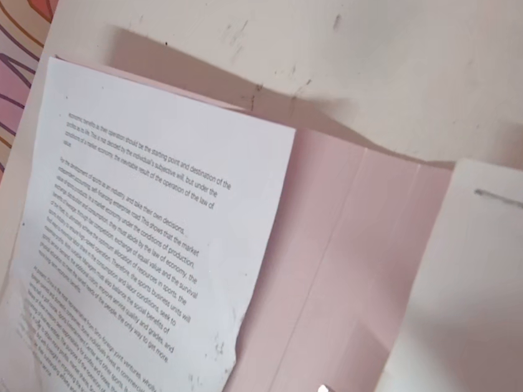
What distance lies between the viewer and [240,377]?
0.558ft

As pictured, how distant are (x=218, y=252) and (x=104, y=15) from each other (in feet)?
0.756

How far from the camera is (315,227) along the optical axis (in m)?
0.162

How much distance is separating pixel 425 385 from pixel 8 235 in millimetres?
390

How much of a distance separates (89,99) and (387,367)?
0.270 metres

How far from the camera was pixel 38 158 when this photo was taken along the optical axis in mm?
366

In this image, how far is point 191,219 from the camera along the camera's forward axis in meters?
0.210

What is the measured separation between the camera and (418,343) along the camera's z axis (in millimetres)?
130

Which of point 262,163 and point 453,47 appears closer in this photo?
point 453,47

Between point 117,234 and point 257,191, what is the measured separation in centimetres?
10.9

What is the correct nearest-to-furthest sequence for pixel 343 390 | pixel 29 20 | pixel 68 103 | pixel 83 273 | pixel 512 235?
pixel 512 235 → pixel 343 390 → pixel 83 273 → pixel 68 103 → pixel 29 20

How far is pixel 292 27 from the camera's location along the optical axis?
0.638 ft

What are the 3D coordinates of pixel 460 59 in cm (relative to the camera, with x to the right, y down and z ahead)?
(6.4, -4.0, 14.1)

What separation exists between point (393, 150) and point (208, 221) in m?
0.092

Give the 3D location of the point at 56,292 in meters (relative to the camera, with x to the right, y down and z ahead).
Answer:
(-0.143, 0.063, 0.282)

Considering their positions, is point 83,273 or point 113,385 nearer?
point 113,385

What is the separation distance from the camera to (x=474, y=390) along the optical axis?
0.387ft

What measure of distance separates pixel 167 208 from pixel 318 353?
0.371 feet

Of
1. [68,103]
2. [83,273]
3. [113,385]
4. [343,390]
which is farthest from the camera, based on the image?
[68,103]

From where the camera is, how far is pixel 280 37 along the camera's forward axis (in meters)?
0.198

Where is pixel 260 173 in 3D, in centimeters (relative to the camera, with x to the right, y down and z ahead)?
(-0.1, -0.8, 18.6)

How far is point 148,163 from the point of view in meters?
0.243

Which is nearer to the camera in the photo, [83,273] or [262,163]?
[262,163]
